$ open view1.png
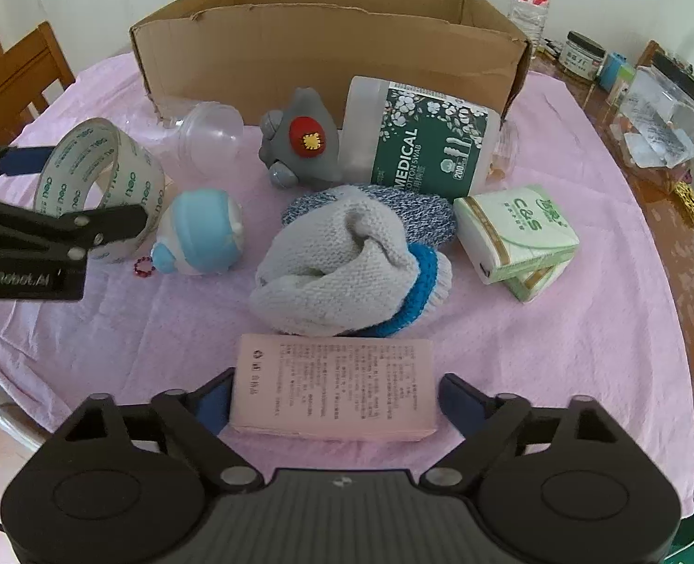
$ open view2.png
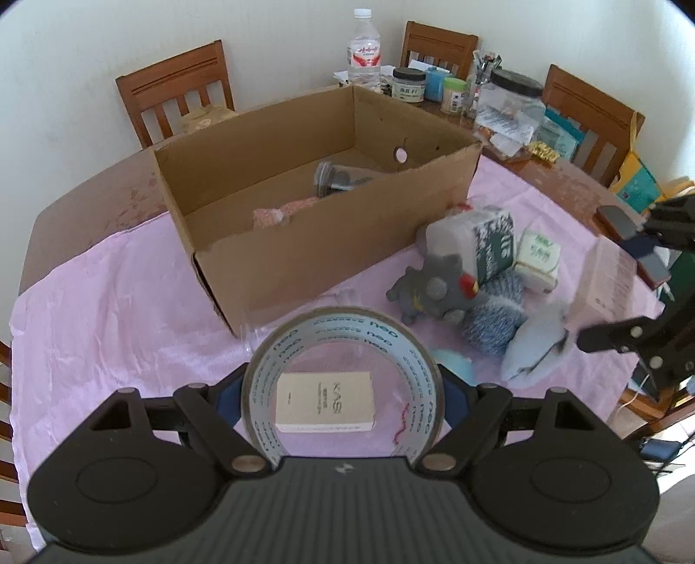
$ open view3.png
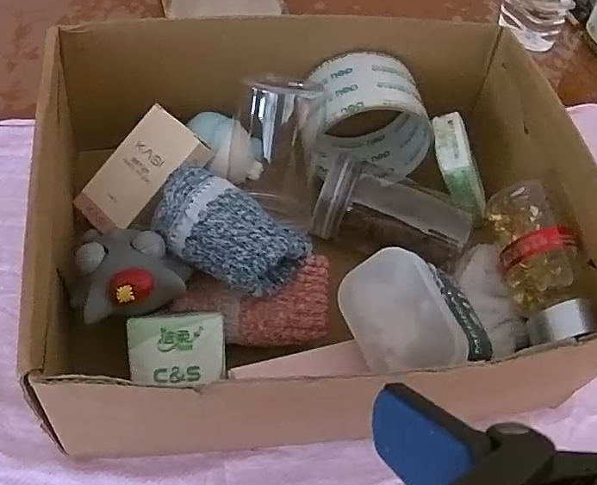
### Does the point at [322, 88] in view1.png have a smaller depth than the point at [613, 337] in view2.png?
No.

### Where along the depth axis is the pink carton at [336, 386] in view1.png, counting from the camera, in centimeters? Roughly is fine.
Around 12 centimeters.

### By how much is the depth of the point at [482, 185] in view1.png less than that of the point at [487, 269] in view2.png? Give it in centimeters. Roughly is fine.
9 centimeters.

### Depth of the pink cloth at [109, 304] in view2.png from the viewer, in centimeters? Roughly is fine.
Around 29 centimeters.

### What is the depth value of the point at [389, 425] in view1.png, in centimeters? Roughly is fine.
Around 11 centimeters.

